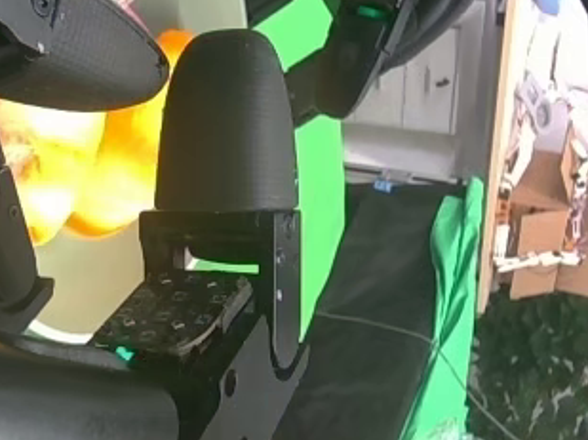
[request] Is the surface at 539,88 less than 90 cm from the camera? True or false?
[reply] false
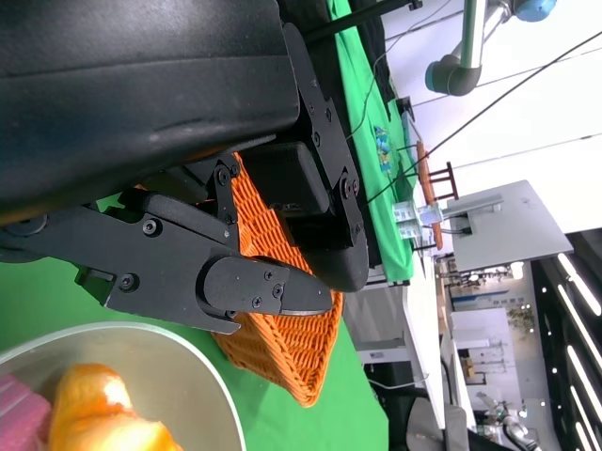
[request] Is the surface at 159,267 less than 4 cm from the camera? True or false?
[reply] false
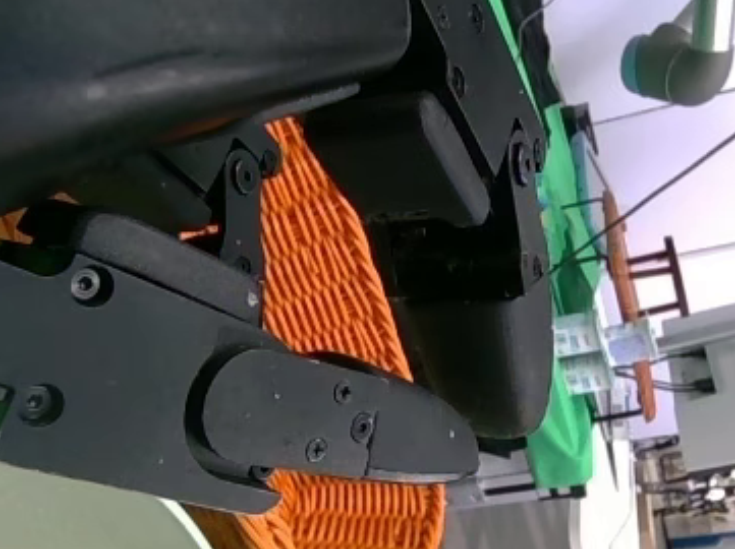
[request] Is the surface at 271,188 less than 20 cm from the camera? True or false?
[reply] false
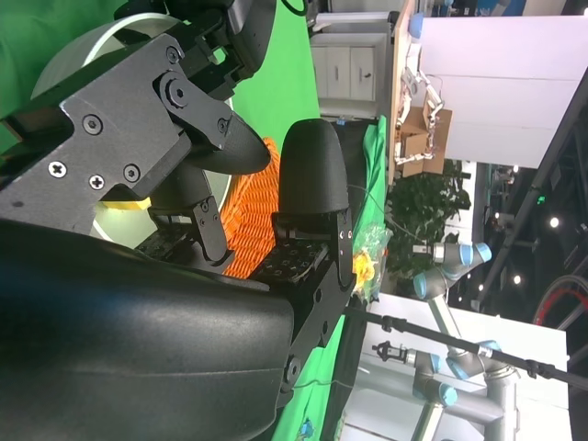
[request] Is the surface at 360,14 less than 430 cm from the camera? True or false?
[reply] true
